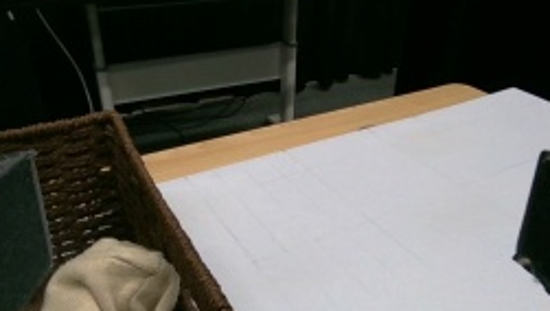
The estimated depth of the spot at pixel (321, 38) from the camera is 252.2 cm.
The estimated depth of the spot at pixel (108, 14) from the camera is 162.4 cm.
The estimated depth of the spot at pixel (266, 167) from the camera is 52.1 cm.
The estimated depth of the spot at pixel (200, 211) from the camera is 44.5 cm.
The estimated depth of the spot at pixel (110, 55) from the camera is 168.3 cm.
The estimated depth of the spot at pixel (445, 220) from the camera is 44.0 cm.
